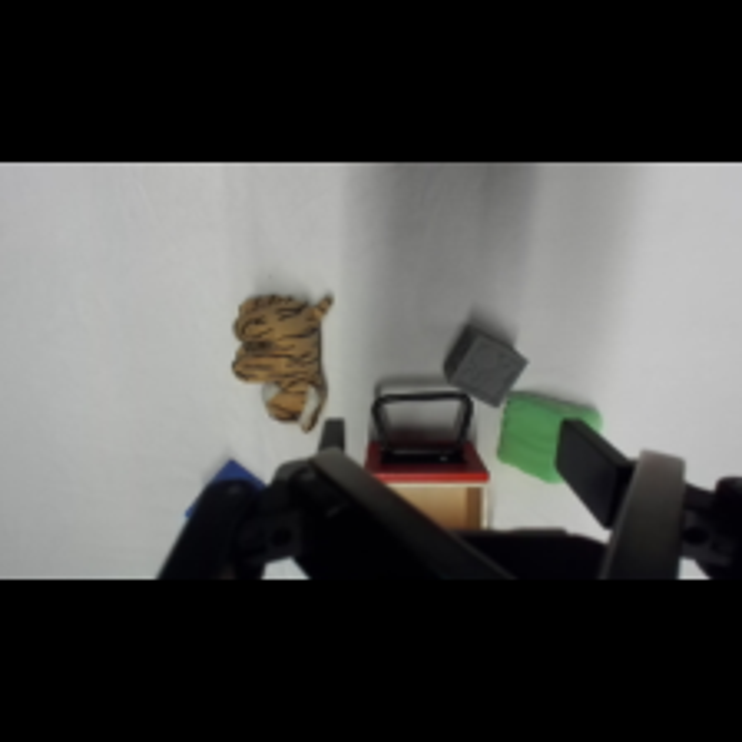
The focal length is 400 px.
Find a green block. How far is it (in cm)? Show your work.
Pixel: (544, 435)
Endpoints: (537, 475), (558, 398)
Apparent size = √((558 − 537)² + (475 − 398)²) = 80 px
Real size ≈ 8.5 cm
Distance = focal length × real size / apparent size = 400 × 8.5 / 80 = 42.5 cm
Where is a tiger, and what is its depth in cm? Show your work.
Pixel: (279, 352)
Endpoints: (275, 420), (284, 298)
Apparent size = √((284 − 275)² + (420 − 298)²) = 122 px
Real size ≈ 12.4 cm
Distance = focal length × real size / apparent size = 400 × 12.4 / 122 = 40.7 cm
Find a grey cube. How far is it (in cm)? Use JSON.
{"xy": [485, 359], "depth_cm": 38.3}
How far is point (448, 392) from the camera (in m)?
0.420
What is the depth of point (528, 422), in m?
0.429
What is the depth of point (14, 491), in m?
0.500
